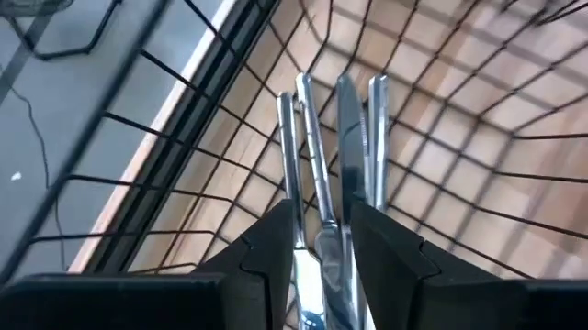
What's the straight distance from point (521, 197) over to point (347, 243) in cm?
12.4
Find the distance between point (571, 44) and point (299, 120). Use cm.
19.7
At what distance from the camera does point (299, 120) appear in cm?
22.7
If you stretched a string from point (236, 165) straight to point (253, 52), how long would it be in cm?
9.0
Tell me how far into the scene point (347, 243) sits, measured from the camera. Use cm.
21.0
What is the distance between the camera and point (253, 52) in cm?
23.4
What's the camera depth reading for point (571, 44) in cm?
20.7
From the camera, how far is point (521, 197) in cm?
20.4
